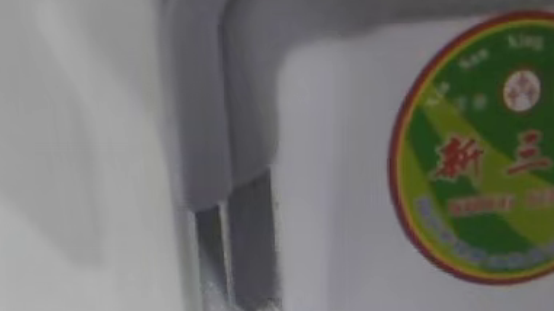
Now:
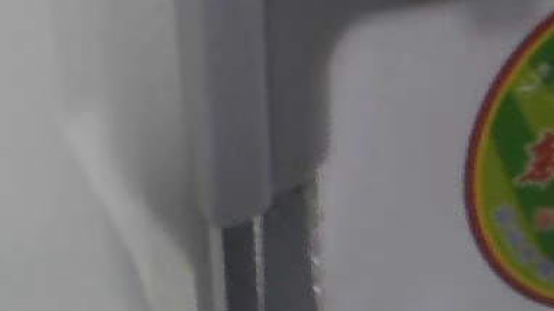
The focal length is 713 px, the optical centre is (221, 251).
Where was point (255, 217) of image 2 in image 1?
[220, 202]
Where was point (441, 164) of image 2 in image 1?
[369, 163]
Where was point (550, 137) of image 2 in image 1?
[455, 141]
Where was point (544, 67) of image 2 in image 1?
[444, 86]
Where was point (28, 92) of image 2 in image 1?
[42, 110]
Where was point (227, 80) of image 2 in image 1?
[195, 97]
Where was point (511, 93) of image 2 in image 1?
[420, 106]
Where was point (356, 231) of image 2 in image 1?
[304, 218]
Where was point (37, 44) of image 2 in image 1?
[49, 73]
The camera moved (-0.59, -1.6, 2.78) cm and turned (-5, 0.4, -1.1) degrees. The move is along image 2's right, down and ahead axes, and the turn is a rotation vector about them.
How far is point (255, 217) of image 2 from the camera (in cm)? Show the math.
Match in image 1: (220, 202)
Lens distortion: small
With the camera's turn undone = (220, 202) rotated by (5, -0.4, 1.1) degrees = (217, 139)
Shift in y = 139 - 217 = -78 px
Pixels from centre = 139 - 251 = -112 px
Depth = (focal length × move down - pixels from centre × move ahead) / shift = (713 × (-1.6) - (-112) × 2.78) / (-78) = (-1140.8 - (-311.36)) / (-78) = -829.44 / (-78) = 10.6 cm
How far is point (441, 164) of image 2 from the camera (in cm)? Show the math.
Match in image 1: (369, 163)
Lens distortion: small
With the camera's turn undone = (369, 163) rotated by (5, -0.4, 1.1) degrees = (368, 102)
Shift in x = 368 - 441 = -73 px
Pixels from centre = 368 - 221 = 147 px
Depth = (focal length × move right - pixels from centre × move ahead) / shift = (713 × (-0.59) - 147 × 2.78) / (-73) = (-420.67 - 408.66) / (-73) = -829.33 / (-73) = 11.4 cm
